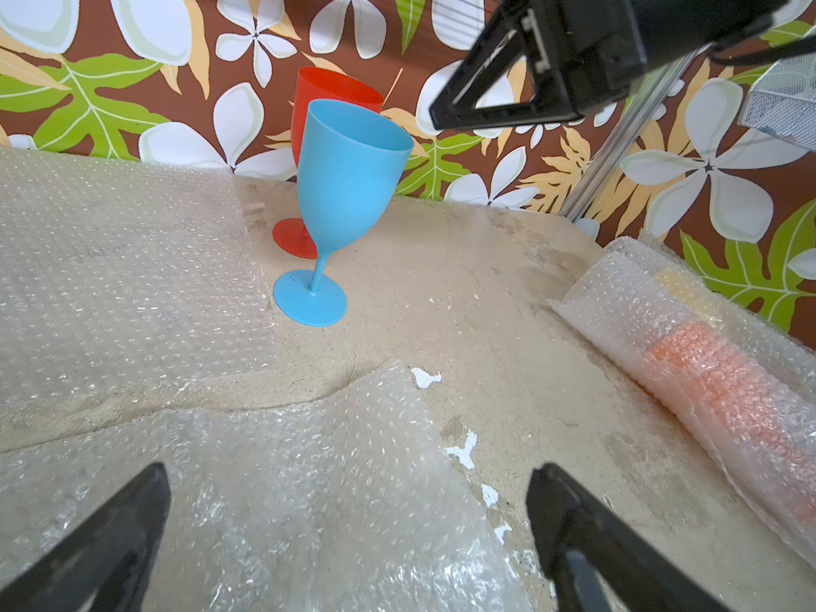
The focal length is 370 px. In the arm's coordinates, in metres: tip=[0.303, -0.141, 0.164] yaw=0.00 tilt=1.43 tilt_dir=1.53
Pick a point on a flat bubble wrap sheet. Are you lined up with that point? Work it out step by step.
Flat bubble wrap sheet: at (283, 500)
Going straight down, the gripper lands: below the picture
Offset right in the picture ≈ 0.001 m
Offset up in the picture ≈ 0.065 m
Picture right, in the arm's axes = (cos(yaw), sin(yaw)) = (cos(0.00), sin(0.00)) = (1.000, 0.000)
Picture up, in the arm's axes = (-sin(yaw), cos(yaw)) = (0.000, 1.000)
Move = offset right × picture right + offset up × picture up = 0.001 × (1.000, 0.000) + 0.065 × (0.000, 1.000) = (0.001, 0.065) m
Goal = tip + move = (0.303, -0.141) + (0.001, 0.065) = (0.304, -0.076) m
Length of the move = √(0.001² + 0.065²) = 0.065 m
Lined up (within 0.02 m)? 0.065 ≥ 0.02, so no
